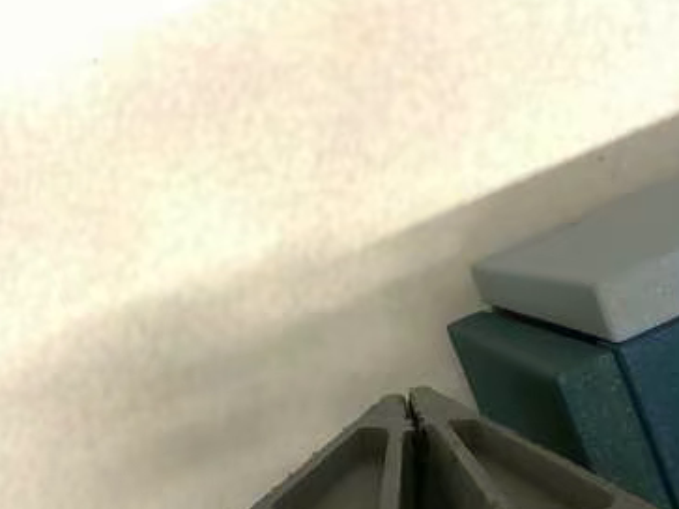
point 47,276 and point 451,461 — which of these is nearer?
point 451,461

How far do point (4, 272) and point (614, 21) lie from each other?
0.17m

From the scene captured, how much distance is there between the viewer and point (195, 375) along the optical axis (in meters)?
0.21

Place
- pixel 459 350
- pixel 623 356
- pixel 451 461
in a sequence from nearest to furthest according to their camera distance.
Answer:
1. pixel 451 461
2. pixel 623 356
3. pixel 459 350

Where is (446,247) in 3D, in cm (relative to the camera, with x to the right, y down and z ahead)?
(2.8, -0.2, 21.2)

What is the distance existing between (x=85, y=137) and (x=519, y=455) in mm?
144

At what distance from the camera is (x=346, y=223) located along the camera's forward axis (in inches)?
8.27

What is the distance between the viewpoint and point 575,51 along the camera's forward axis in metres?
0.22

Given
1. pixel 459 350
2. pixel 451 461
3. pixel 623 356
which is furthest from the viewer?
pixel 459 350

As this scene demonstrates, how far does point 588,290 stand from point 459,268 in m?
0.07

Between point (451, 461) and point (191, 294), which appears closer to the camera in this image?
point (451, 461)

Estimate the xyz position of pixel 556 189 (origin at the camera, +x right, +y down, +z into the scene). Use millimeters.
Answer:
(58, -17, 215)

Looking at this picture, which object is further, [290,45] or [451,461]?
[290,45]

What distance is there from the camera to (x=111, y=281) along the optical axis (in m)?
0.20

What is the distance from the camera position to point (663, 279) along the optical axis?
13.4cm

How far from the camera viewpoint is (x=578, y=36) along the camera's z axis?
0.708 feet

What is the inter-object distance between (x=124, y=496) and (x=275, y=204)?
0.08 m

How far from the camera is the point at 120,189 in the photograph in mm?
205

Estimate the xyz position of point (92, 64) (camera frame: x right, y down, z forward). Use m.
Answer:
(-0.061, -0.047, 0.205)

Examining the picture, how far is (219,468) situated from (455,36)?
12.8cm

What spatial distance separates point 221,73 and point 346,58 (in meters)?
0.03

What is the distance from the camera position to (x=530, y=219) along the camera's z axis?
0.21 meters

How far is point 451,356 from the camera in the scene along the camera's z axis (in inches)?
8.32
